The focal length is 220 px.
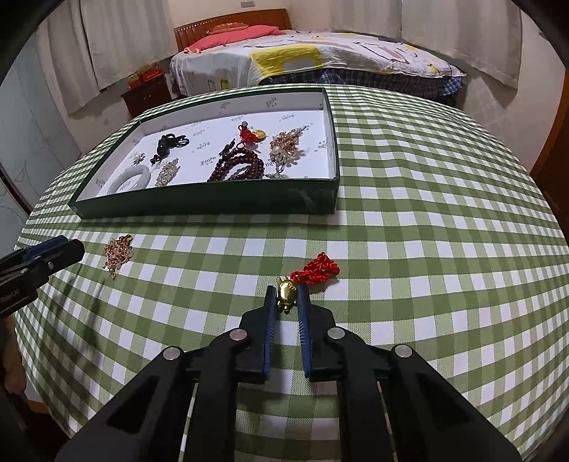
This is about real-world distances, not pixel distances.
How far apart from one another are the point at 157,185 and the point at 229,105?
169mm

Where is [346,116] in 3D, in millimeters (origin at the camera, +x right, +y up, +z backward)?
(82, 170, -263)

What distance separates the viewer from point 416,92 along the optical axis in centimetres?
74.6

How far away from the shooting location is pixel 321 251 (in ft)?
0.477

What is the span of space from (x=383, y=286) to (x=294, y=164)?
13.5 centimetres

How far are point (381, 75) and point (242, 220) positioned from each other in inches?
32.90

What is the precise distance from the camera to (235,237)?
158 mm

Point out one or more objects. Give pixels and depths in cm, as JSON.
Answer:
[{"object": "green box", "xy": [213, 203], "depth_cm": 16.0}, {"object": "gold charm", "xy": [287, 294], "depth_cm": 12.4}]

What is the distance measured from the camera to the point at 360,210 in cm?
16.3

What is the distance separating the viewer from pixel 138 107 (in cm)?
143.6

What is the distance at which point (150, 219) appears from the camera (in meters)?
0.180

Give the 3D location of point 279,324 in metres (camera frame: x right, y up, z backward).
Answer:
(-0.004, -0.050, -0.119)

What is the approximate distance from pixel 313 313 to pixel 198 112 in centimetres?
33.9

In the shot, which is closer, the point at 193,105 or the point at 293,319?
the point at 293,319

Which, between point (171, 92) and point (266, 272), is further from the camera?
point (171, 92)

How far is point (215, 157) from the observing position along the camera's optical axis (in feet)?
0.728

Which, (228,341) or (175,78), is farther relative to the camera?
(175,78)

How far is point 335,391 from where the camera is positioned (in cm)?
9.4
